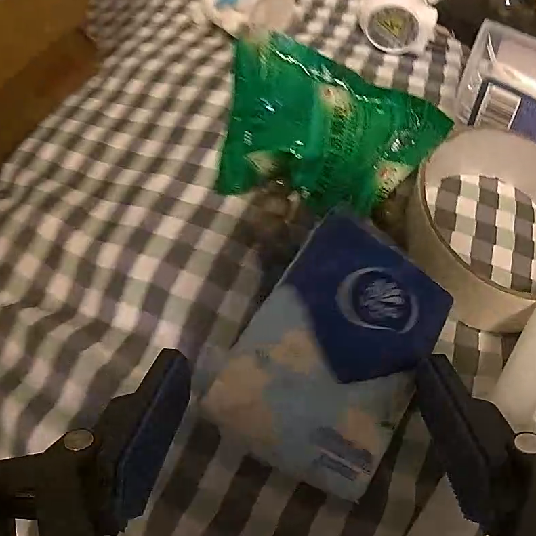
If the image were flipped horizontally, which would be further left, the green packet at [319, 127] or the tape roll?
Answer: the tape roll
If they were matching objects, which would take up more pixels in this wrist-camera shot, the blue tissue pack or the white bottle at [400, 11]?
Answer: the blue tissue pack
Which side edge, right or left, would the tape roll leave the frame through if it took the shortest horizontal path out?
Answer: right
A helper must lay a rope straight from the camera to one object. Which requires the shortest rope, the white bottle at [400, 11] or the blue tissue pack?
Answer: the blue tissue pack
